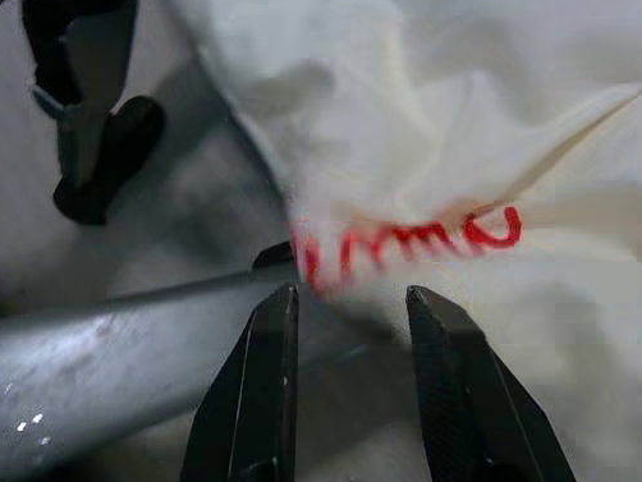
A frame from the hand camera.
Between the spot at (449, 379) and the red-lettered hem at (411, 235), the greater distance from the camera belongs to the red-lettered hem at (411, 235).
The spot at (454, 476) is at a depth of 8.0 centimetres.
The spot at (458, 96) sits deeper in the scene than the spot at (473, 437), by 7.2 centimetres.
